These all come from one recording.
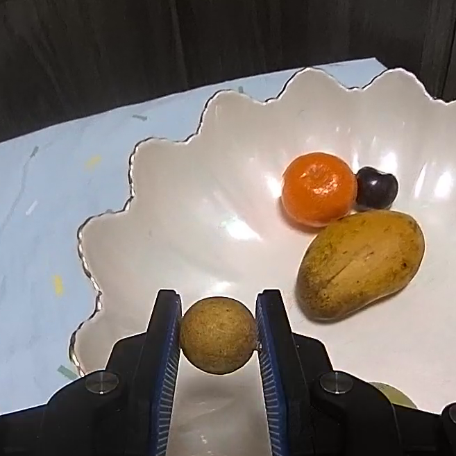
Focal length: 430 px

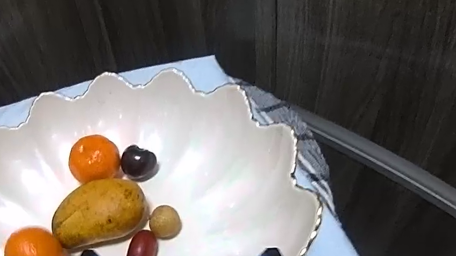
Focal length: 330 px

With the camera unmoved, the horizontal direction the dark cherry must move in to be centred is right.
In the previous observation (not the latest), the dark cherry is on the right.
